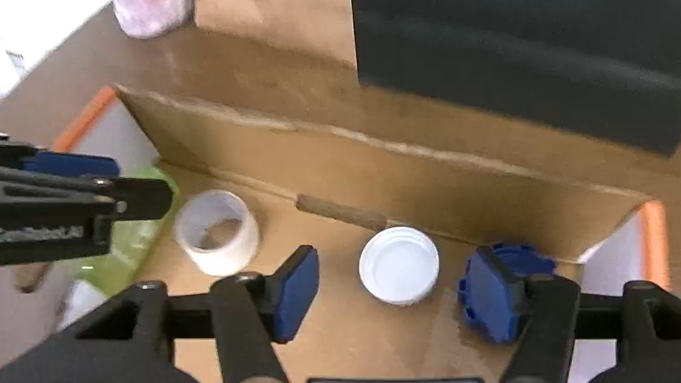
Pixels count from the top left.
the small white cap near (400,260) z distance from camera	23.3 centimeters
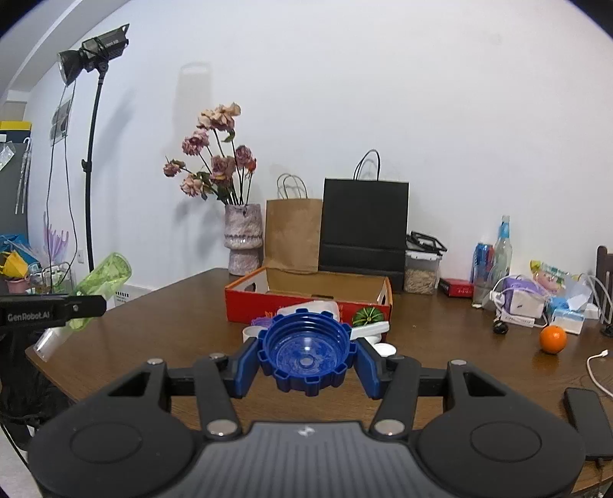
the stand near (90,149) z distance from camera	77.5 centimeters
